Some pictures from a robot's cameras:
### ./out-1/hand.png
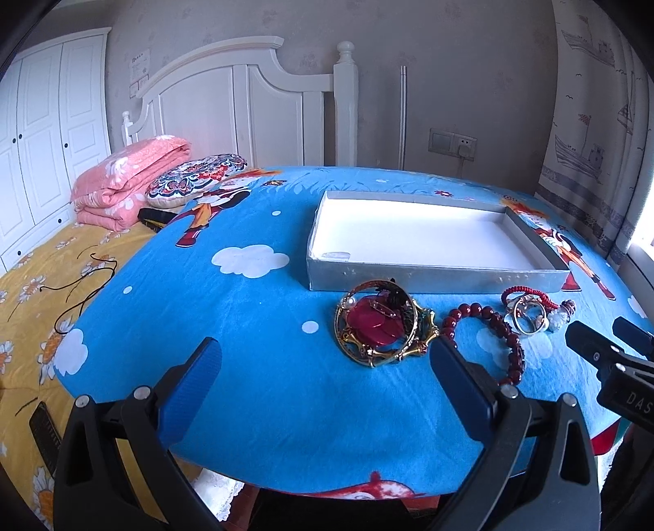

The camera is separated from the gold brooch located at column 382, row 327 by 164 mm.
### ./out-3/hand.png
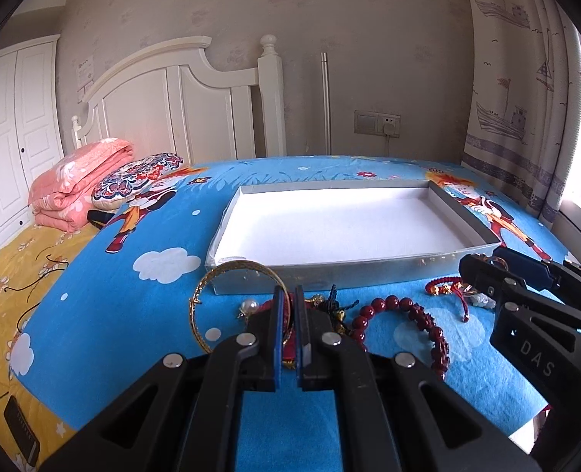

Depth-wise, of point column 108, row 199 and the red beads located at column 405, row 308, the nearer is the red beads located at column 405, row 308.
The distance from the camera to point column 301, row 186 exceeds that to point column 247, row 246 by 74 mm.
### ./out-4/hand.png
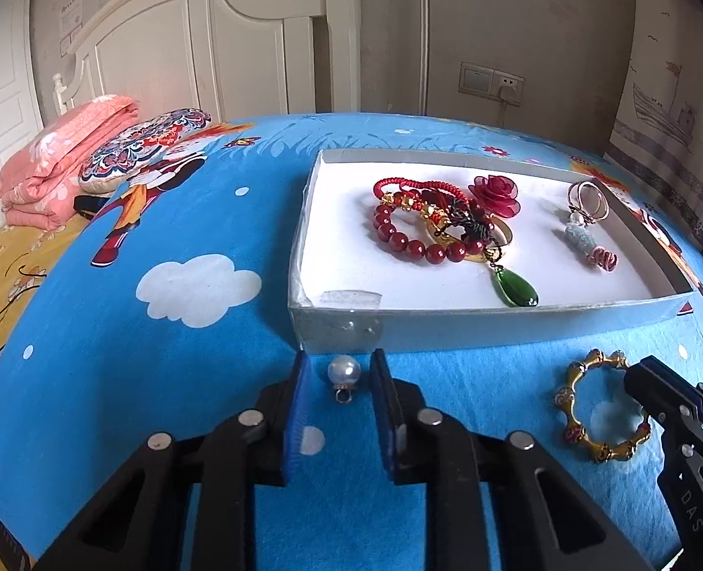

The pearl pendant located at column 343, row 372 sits 120 mm from the camera.
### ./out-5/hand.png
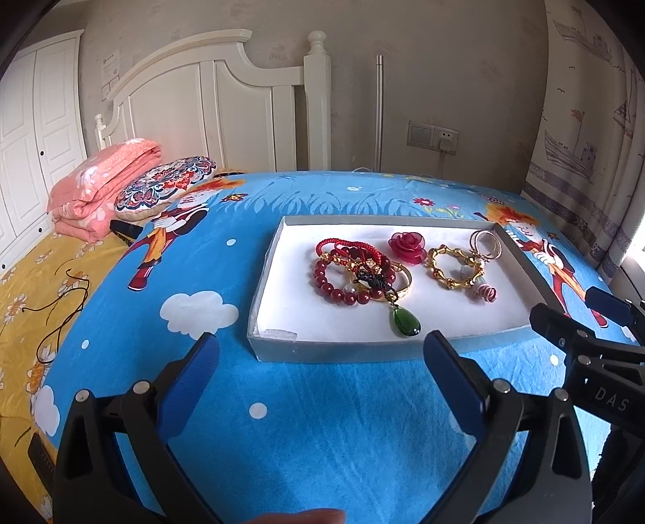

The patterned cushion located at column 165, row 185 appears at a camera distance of 578 mm.
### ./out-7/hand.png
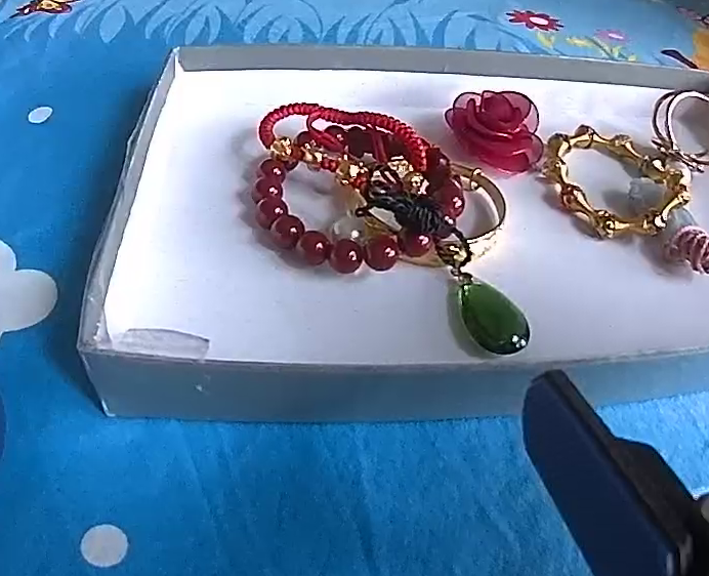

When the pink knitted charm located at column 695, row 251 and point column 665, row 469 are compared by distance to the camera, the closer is point column 665, row 469.
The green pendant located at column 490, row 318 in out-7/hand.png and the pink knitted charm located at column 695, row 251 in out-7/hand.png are 94 mm apart.
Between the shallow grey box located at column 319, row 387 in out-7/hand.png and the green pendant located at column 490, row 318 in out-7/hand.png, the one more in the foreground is the shallow grey box.
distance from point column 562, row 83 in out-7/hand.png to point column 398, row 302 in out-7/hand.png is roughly 160 mm
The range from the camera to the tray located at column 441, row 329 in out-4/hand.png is 122 mm.
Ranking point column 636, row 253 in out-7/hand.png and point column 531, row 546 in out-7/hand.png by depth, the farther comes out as point column 636, row 253 in out-7/hand.png.
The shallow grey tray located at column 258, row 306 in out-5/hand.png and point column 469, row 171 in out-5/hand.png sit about 863 mm from each other.
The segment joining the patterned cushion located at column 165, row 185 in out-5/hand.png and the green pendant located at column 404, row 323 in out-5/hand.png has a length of 695 mm.
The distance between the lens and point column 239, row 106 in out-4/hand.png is 770 mm.
